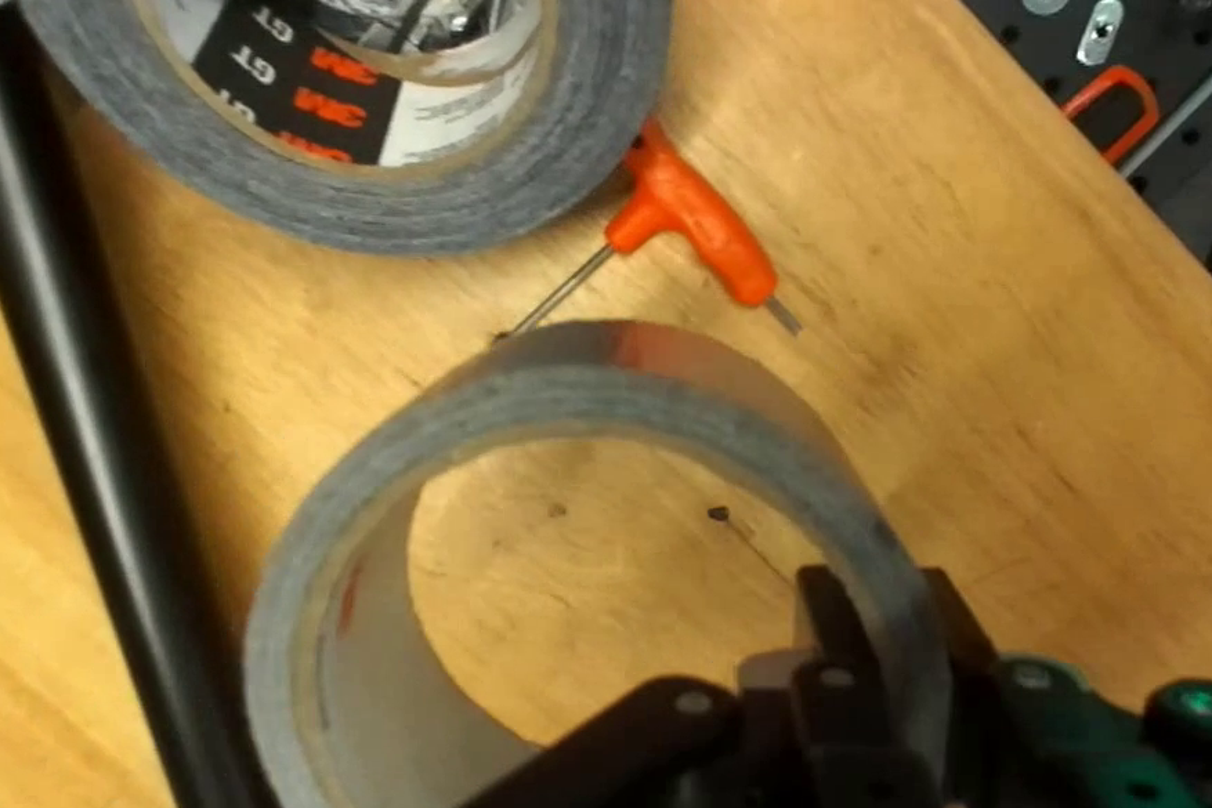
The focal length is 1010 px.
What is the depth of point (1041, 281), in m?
0.28
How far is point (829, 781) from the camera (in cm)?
9.8
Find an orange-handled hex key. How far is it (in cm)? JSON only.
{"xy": [698, 227], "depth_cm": 26.9}
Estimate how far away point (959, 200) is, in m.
0.27
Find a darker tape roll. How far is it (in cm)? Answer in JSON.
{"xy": [358, 206], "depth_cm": 24.0}
